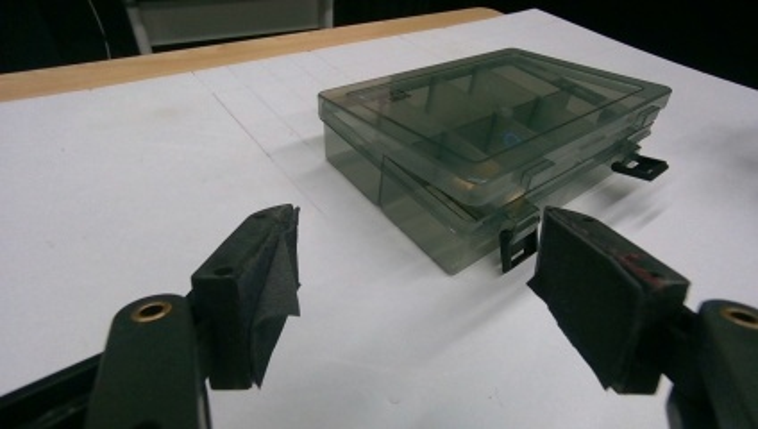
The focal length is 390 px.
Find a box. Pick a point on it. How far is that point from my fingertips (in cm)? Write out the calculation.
Where the fingertips would meet: pixel (412, 240), depth ≈ 11.4 cm
Box: pixel (501, 129), depth ≈ 25.7 cm
Ahead = object depth - fingertip depth = 25.7 - 11.4 = 14.3 cm
Right of the fingertips ≈ 7.1 cm
Down from the fingertips ≈ -6.4 cm
Total distance = √(ahead² + right² + down²) = √(14.3² + 7.1² + (-6.4)²) = 17.2 cm
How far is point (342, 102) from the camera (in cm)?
23.9
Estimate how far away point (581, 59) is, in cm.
46.8
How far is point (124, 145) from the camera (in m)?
0.261
